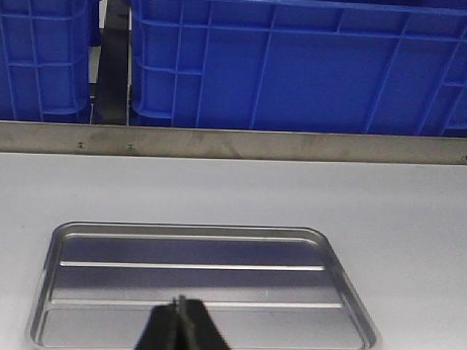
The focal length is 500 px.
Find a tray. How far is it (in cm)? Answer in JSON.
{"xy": [275, 288], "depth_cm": 38.8}
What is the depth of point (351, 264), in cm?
42.8
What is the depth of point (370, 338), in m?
0.346
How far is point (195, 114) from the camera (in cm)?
57.1
